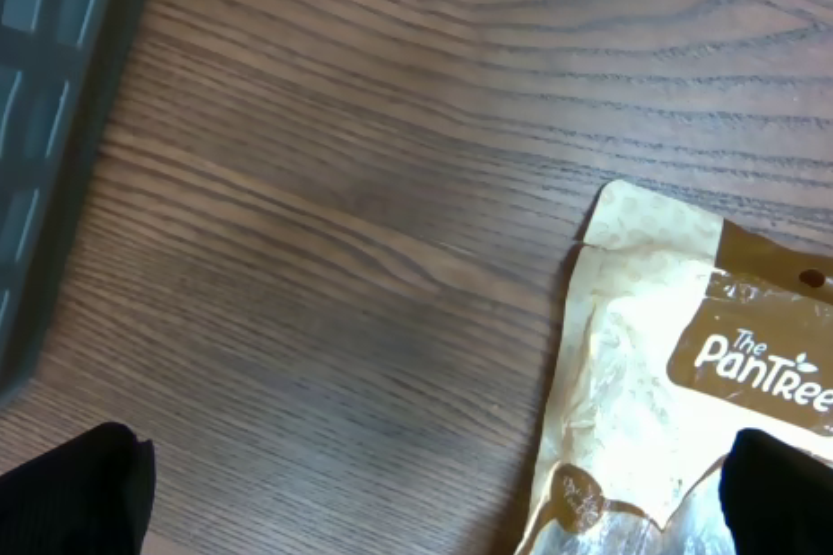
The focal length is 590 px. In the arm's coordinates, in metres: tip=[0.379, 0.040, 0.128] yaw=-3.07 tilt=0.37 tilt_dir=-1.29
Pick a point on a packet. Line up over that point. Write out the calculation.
Packet: pixel (733, 333)
Where the gripper would land: (447, 307)
Offset right in the image: about 0.099 m
Offset up in the image: about -0.003 m
Image right, in the arm's axes = (cos(yaw), sin(yaw)) = (cos(-3.07), sin(-3.07)) = (-0.997, -0.072)
Image up, in the arm's axes = (-sin(yaw), cos(yaw)) = (0.072, -0.997)
Move = offset right * image right + offset up * image up = 0.099 * (-0.997, -0.072) + (-0.003) * (0.072, -0.997) = (-0.099, -0.004) m
New position = tip + move = (0.379, 0.040) + (-0.099, -0.004) = (0.280, 0.036) m
Length of the move = sqrt((-0.099)^2 + (-0.004)^2) = 0.099 m
Already lined up (within 0.02 m)? 0.099 >= 0.02, so no
